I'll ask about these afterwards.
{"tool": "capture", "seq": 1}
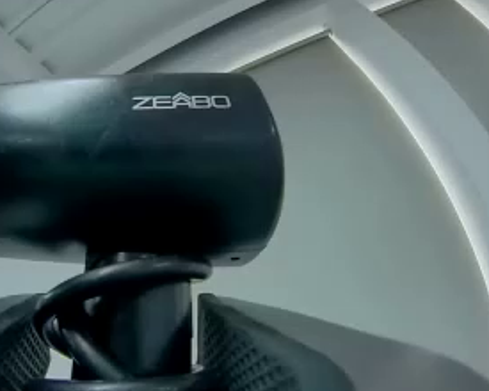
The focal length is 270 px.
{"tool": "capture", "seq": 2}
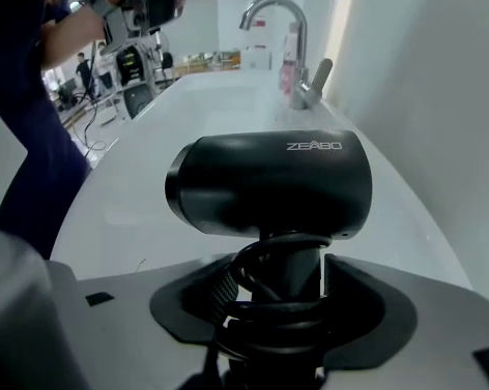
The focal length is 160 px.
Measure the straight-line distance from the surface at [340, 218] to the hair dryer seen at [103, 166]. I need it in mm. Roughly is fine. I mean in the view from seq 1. roughly 1267 millimetres
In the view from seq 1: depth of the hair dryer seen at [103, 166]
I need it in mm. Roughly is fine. roughly 85 millimetres
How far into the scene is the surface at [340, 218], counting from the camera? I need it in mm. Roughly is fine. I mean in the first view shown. roughly 1259 millimetres
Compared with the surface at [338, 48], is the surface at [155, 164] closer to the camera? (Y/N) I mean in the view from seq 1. Y
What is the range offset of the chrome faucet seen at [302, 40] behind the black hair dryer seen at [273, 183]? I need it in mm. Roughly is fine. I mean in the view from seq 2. roughly 172 millimetres
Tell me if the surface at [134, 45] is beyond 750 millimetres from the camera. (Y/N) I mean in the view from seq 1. Y
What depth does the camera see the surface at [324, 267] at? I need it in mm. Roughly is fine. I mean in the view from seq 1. roughly 1201 millimetres
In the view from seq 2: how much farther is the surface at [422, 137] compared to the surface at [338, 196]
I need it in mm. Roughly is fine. roughly 105 millimetres
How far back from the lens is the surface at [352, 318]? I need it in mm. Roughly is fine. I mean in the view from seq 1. roughly 1113 millimetres
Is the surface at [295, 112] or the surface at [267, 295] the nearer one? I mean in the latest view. the surface at [267, 295]
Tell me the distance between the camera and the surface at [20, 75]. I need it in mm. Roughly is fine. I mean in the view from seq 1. roughly 1126 millimetres
